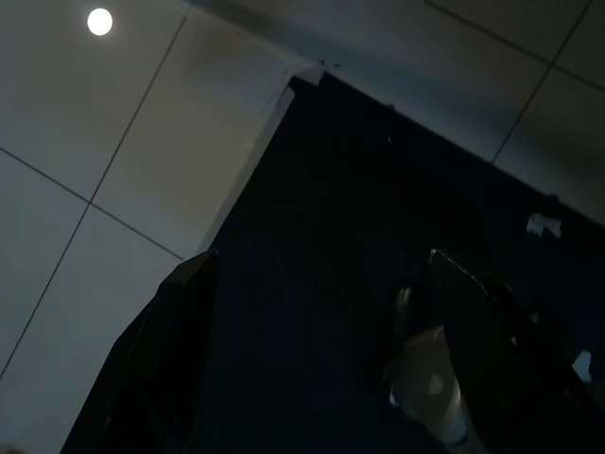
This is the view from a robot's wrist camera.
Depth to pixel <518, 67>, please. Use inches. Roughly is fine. 24
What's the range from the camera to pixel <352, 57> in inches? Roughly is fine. 24
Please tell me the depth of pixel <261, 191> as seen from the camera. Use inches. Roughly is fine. 25
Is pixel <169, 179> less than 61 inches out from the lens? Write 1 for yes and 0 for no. 1
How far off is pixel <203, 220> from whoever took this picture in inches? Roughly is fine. 25
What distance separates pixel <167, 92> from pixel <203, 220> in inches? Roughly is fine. 9
